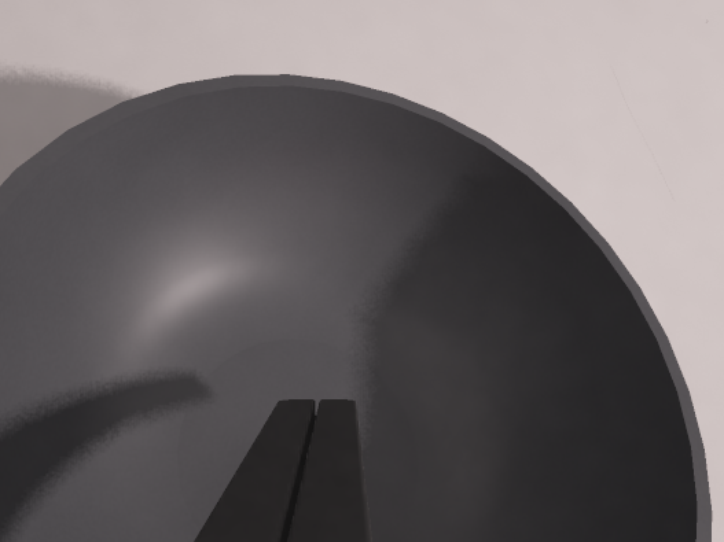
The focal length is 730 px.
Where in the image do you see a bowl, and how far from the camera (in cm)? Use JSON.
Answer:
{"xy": [304, 288], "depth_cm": 16.5}

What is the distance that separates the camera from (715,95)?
10.89 inches

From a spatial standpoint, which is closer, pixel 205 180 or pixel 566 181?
pixel 205 180

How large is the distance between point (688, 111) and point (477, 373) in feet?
0.527

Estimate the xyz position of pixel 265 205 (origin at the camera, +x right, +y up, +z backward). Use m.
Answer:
(-0.021, 0.014, -0.158)

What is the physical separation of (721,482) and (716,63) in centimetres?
18.0

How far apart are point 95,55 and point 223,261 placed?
72 millimetres

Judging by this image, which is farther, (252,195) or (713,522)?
(713,522)

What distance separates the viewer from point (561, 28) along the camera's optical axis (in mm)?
264

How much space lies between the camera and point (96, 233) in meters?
0.134

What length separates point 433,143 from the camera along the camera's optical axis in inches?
6.09

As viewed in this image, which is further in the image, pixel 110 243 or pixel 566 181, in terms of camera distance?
pixel 566 181

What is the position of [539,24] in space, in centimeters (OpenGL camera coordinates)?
(6.4, 9.0, -26.1)

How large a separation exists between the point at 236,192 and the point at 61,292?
0.041 metres

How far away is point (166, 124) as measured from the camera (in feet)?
0.439

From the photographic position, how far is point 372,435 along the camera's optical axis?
156mm

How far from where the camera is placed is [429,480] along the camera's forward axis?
0.155 m

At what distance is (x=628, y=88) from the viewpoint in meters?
0.259
